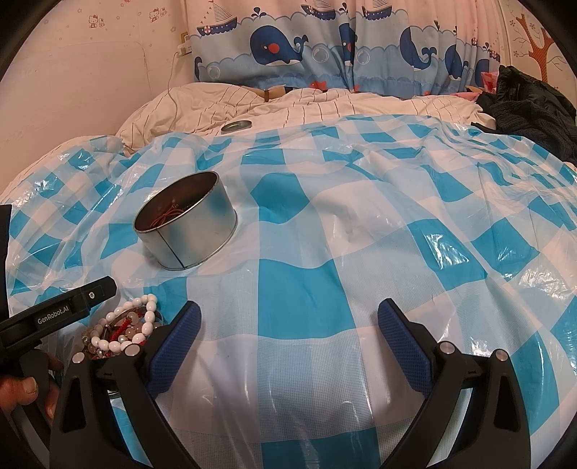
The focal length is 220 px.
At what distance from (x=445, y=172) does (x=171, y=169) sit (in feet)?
1.221

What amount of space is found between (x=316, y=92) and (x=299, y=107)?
247 mm

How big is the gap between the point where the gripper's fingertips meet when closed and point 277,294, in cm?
1.6

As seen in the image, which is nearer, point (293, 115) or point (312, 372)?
point (312, 372)

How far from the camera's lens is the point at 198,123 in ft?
2.352

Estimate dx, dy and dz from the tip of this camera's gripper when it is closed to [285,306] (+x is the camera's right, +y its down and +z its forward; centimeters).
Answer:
(-0.3, 0.3, 0.5)

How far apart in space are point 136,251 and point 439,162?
38.6 centimetres

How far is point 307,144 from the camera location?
31.9 centimetres

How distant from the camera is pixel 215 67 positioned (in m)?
0.779

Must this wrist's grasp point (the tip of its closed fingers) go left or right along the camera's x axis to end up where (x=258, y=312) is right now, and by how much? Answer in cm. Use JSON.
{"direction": "left", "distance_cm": 2.0}

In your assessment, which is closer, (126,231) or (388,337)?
(388,337)

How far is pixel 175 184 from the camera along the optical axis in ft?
0.744

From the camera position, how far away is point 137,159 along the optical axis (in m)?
0.426

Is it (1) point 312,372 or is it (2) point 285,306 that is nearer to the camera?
(1) point 312,372

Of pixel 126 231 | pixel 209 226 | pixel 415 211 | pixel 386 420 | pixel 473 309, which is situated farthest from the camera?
pixel 126 231

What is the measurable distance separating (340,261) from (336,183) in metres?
0.066

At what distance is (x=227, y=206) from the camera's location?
7.95 inches

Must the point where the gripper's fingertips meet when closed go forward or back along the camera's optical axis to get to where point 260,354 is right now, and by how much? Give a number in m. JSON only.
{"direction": "back", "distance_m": 0.021}

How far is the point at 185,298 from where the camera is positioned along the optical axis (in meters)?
0.146

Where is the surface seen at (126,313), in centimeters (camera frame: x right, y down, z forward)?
(-13.0, 5.6, 13.5)

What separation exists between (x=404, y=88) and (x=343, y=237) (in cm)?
96.2

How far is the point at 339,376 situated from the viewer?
0.305 ft

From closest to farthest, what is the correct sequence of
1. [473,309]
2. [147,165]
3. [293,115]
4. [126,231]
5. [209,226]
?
[473,309], [209,226], [126,231], [147,165], [293,115]

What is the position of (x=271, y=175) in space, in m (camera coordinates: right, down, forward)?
(-0.017, -0.066, 0.212)

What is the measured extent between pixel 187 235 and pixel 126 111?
105.8 centimetres

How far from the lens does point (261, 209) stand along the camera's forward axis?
0.217 m

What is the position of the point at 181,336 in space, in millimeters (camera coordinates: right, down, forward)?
(-49, 43, 87)
